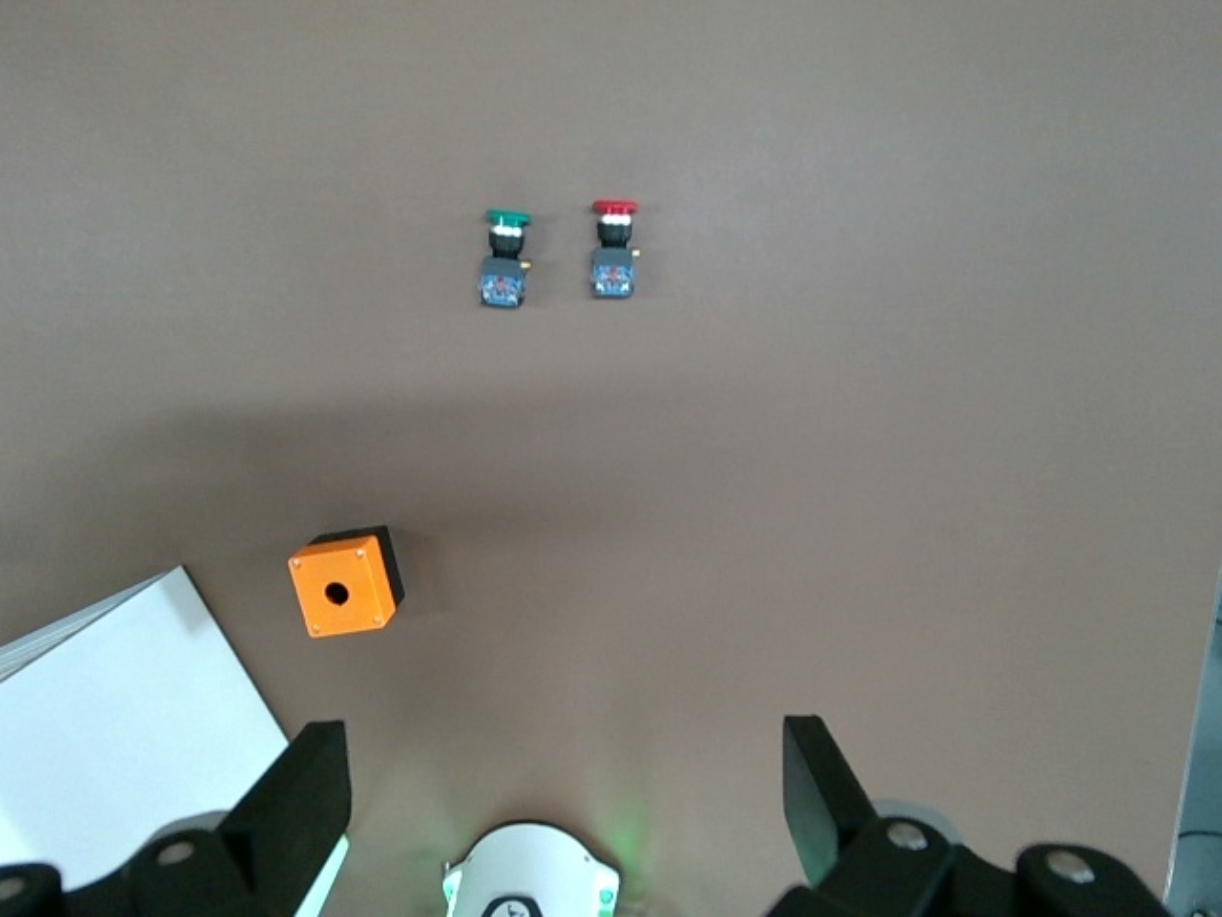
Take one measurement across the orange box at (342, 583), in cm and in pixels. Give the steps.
Actual span ≈ 8.8 cm
Endpoints: (299, 595), (397, 570)
Span in pixels = √((397 - 299)² + (595 - 570)²) = 101 px
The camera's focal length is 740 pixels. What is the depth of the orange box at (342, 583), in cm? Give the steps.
Distance from the camera = focal length · actual span / span in pixels = 740 · 8.8 / 101 = 64.5 cm
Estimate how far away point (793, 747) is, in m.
0.142
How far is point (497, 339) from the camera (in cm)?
66.5
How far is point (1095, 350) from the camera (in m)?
0.653
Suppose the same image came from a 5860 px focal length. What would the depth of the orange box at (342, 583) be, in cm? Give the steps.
Distance from the camera = focal length · actual span / span in pixels = 5860 · 8.8 / 101 = 510.6 cm
